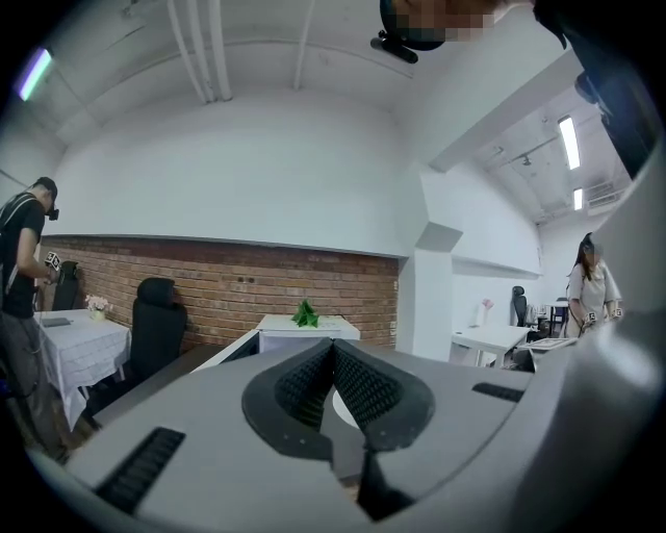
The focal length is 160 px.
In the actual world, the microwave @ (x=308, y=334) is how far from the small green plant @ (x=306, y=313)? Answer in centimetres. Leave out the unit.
10.4
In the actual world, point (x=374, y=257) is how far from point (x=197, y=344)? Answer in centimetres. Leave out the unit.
137.7
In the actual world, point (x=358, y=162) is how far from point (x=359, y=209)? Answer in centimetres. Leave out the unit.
43.4
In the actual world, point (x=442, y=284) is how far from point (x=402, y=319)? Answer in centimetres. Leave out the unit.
41.5
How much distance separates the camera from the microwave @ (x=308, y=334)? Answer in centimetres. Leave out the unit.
60.4
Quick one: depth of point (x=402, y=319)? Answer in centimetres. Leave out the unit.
109.1
